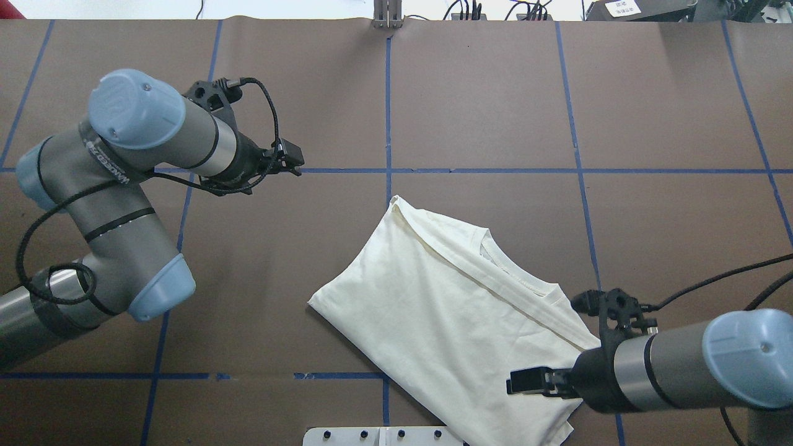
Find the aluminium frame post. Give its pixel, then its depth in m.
(387, 13), 0.990 m
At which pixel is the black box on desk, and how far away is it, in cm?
(598, 10), 112.1 cm
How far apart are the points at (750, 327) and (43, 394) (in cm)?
98.8
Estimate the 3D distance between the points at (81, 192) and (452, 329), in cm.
57.8
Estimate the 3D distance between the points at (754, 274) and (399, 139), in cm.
73.5
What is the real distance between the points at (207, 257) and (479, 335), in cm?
52.7
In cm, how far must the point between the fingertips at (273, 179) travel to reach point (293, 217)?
14.5
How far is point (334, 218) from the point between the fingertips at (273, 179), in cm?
16.8
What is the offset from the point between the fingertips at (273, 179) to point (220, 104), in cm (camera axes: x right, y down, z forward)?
-2.9, -8.6, -14.8
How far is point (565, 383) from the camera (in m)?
0.510
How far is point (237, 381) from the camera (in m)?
0.753
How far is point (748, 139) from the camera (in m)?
0.936
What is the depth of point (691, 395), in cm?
38.3
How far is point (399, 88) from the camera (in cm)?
97.4
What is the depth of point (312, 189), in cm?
88.8
